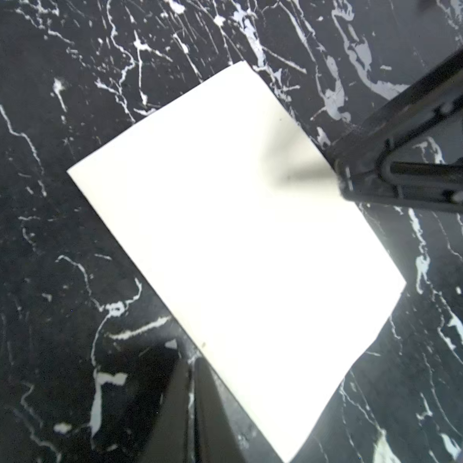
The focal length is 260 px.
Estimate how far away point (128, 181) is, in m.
0.11
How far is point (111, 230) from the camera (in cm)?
10.3
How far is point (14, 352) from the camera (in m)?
0.09
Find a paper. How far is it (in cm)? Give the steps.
Location: (210, 188)
Opposite edges: (155, 112), (348, 369)
Size in pixels = sqrt((348 - 155)^2 + (369 - 112)^2) = 321 px
Actual size: about 14.4 cm
Depth = focal length * actual size / size in pixels = 260 * 14.4 / 321 = 11.7 cm
